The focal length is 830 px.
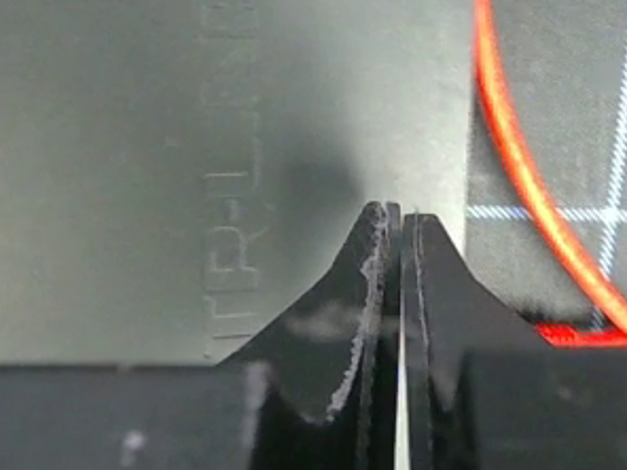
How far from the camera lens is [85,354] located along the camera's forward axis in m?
0.168

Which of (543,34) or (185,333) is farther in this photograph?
(543,34)

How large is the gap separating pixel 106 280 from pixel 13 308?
0.017m

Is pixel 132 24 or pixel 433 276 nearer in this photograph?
pixel 433 276

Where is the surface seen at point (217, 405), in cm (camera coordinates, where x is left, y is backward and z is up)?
(0.4, -3.6, -0.7)

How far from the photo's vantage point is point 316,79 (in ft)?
0.523

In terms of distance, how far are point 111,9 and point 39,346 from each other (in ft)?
0.211

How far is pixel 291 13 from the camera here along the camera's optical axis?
155mm

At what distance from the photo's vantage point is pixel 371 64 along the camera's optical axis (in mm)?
161

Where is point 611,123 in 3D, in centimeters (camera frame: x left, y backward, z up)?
(-7.5, -20.0, 2.8)

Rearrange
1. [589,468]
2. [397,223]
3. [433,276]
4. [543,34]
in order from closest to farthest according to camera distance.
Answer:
1. [589,468]
2. [433,276]
3. [397,223]
4. [543,34]

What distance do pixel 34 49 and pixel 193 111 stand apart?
29mm

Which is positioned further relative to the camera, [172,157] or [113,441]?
[172,157]

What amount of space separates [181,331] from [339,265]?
0.059 metres

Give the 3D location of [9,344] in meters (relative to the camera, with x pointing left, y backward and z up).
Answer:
(0.056, -0.166, -0.020)

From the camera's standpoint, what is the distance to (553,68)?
194mm

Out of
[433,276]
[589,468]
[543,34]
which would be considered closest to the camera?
[589,468]

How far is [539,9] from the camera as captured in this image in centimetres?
19.0

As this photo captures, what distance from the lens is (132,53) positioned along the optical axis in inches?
6.03

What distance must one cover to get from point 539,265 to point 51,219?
11.5 cm

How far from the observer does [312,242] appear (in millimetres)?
168

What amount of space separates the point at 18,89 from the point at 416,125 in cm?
7.4

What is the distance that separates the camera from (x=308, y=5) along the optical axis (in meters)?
0.155
